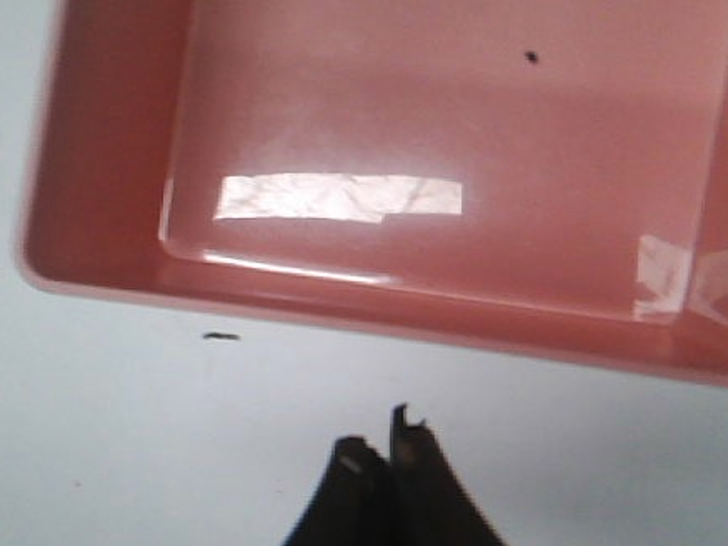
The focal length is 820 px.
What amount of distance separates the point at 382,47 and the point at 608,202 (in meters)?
0.113

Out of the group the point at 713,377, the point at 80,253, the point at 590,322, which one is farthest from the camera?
the point at 590,322

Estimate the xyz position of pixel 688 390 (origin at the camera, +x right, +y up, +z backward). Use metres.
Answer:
(0.134, -0.048, -0.339)

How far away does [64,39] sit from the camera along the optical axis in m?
0.249

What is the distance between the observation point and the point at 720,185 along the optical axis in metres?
0.316

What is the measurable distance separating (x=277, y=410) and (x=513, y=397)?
0.329ft

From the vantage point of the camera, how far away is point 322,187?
0.342 metres

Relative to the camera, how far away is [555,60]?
1.101 feet

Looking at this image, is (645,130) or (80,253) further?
(645,130)

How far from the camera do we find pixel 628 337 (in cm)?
31.8

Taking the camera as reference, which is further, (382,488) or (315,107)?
(315,107)

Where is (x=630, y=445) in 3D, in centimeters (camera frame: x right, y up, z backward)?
(11.1, -7.1, -34.1)

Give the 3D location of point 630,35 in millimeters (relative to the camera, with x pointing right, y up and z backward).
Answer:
(108, 96, -333)

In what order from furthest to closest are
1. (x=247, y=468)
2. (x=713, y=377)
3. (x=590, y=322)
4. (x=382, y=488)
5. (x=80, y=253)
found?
(x=247, y=468) → (x=590, y=322) → (x=80, y=253) → (x=713, y=377) → (x=382, y=488)

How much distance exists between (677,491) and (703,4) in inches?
7.83

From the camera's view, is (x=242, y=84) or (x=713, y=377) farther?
(x=242, y=84)

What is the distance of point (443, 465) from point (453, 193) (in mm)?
246

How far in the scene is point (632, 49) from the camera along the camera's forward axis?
13.12 inches

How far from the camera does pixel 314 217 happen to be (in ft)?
1.123

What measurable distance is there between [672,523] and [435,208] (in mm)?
163

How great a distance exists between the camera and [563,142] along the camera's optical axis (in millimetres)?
335

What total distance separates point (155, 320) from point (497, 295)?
145mm

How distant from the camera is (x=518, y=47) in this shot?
1.105ft
